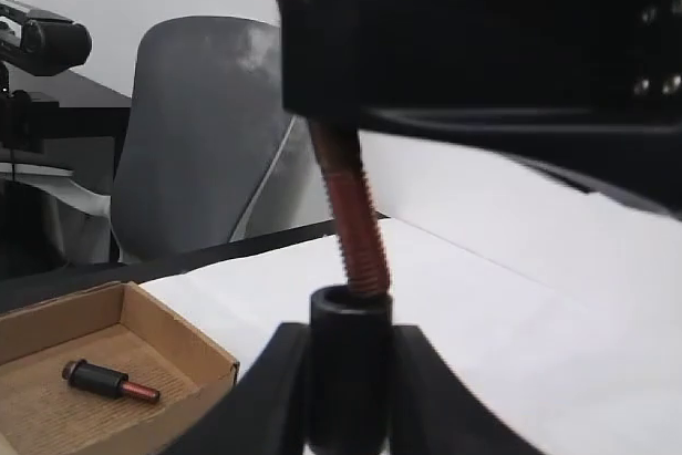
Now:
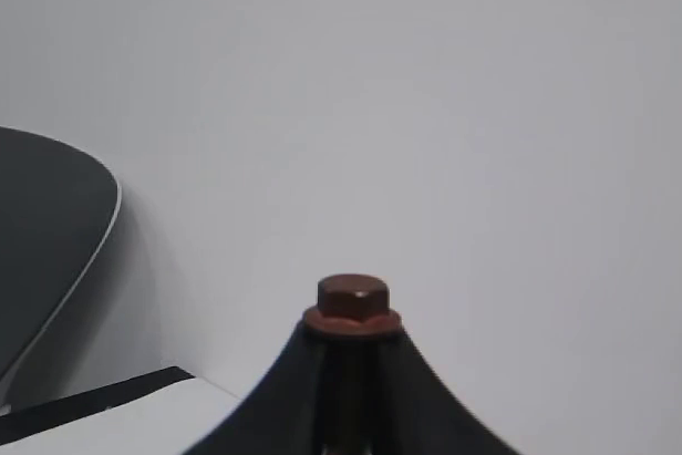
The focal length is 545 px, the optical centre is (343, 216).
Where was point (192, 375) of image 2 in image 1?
[387, 217]
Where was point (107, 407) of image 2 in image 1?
[324, 235]
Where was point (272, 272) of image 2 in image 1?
hidden
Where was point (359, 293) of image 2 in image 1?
moved
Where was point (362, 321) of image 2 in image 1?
moved
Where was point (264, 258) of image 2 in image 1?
hidden
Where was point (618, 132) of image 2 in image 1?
out of view
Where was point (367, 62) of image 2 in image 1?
out of view
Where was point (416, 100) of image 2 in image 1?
out of view
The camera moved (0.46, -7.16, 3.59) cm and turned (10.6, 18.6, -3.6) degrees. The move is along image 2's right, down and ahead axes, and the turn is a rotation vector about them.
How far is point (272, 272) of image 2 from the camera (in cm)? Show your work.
In image 1: hidden, so can't triangulate
Depth ≈ 74.2 cm
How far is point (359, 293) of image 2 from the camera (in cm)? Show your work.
In image 1: it moved, so can't triangulate
Depth ≈ 10.9 cm
